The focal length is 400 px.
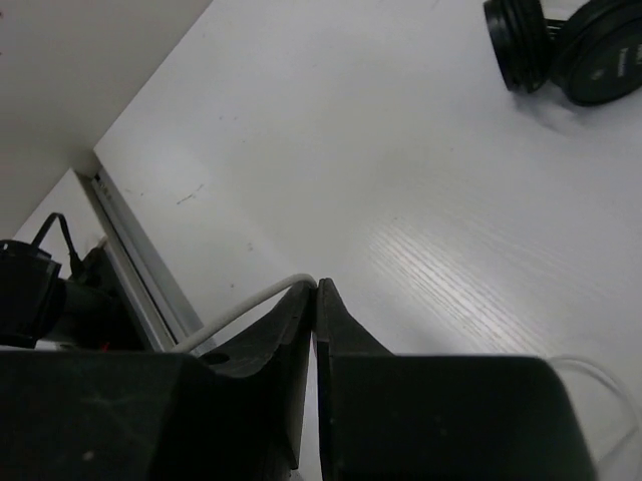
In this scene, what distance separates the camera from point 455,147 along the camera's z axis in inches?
12.24

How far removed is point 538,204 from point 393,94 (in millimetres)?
167

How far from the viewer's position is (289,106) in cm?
42.3

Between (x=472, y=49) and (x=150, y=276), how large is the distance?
39.8 cm

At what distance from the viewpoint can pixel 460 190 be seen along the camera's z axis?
296mm

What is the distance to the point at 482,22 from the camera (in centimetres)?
34.4

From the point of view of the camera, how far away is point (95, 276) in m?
0.464

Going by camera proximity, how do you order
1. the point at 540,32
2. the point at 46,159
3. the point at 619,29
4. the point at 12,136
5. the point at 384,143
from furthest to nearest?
the point at 46,159, the point at 12,136, the point at 384,143, the point at 540,32, the point at 619,29

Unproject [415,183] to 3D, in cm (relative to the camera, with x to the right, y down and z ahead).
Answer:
(6.9, -4.3, 31.6)

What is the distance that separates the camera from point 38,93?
0.526 m

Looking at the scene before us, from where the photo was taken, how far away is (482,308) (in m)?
0.259

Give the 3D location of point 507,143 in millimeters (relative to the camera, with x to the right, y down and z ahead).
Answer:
(132, -70, 292)

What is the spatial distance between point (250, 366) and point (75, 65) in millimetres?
630

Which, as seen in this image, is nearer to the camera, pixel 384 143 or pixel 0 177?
pixel 384 143

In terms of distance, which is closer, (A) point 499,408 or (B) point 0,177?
(A) point 499,408

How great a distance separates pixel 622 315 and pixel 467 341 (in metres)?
0.087

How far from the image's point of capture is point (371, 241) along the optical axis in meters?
0.316

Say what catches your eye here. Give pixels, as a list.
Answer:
- cable (256, 301)
